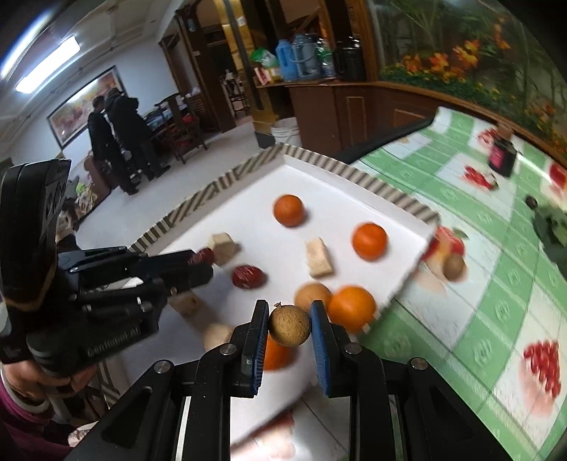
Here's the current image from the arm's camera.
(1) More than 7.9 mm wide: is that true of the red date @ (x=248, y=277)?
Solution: Yes
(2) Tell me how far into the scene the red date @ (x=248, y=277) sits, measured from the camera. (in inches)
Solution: Its depth is about 7.1 in.
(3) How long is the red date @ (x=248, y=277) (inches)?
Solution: 1.2 in end to end.
